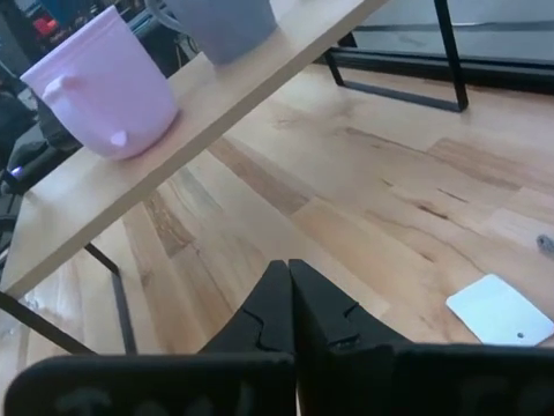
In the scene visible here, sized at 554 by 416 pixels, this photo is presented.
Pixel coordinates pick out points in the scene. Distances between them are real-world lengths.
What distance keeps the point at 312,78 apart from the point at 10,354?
585 mm

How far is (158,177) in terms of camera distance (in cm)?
26.1

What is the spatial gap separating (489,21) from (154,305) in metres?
2.31

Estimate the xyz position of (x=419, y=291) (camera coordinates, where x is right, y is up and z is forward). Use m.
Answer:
(0.098, -0.058, 0.268)

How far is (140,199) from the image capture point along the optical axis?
0.26 metres

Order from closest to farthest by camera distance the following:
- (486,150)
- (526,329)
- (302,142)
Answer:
(526,329) < (486,150) < (302,142)

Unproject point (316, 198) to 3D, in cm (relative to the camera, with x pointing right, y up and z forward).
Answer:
(4.0, 1.0, 39.0)

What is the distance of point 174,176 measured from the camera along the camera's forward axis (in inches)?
23.40

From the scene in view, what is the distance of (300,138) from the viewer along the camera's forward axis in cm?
48.8

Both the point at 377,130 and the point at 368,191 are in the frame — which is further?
the point at 377,130

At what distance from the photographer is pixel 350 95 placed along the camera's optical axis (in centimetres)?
50.2

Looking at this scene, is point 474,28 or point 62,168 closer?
point 62,168

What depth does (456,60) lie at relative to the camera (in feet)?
1.12

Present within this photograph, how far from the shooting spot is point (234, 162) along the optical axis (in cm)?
52.7

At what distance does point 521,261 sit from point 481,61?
225mm

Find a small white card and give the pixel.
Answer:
(499, 311)

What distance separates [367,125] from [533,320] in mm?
268

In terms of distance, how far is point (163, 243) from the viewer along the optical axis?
47.1 cm
